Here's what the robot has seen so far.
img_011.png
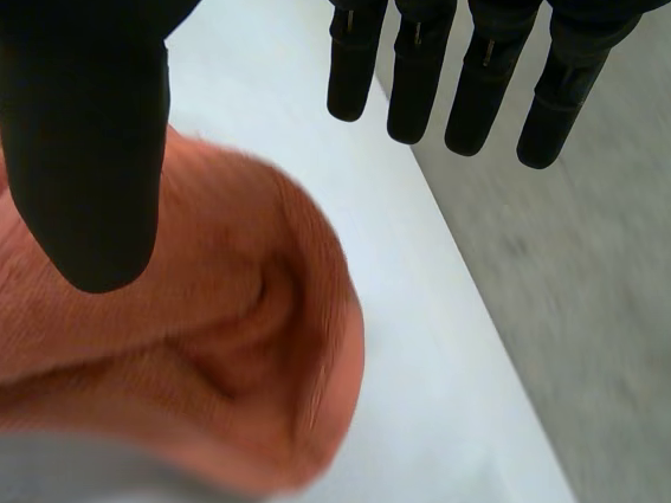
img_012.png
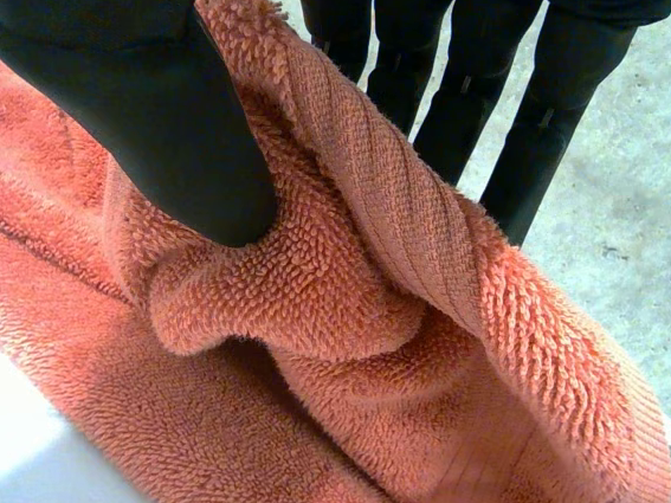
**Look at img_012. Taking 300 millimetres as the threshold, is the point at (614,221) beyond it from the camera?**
yes

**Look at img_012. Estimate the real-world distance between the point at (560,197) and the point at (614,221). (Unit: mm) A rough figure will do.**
Just about 66 millimetres.

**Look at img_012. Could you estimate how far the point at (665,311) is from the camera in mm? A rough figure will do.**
About 531 millimetres from the camera.

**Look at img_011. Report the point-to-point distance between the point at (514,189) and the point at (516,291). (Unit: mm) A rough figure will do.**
Roughly 134 millimetres.

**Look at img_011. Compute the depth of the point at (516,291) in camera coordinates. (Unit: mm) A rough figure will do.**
Looks like 607 millimetres.

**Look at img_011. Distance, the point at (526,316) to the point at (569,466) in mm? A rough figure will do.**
I get 193 millimetres.

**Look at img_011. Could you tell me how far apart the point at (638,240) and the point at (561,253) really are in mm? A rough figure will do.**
I'd say 84 millimetres.

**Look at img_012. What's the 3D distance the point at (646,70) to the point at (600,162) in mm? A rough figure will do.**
102 millimetres

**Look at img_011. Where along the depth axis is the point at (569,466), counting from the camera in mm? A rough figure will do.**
About 569 millimetres.

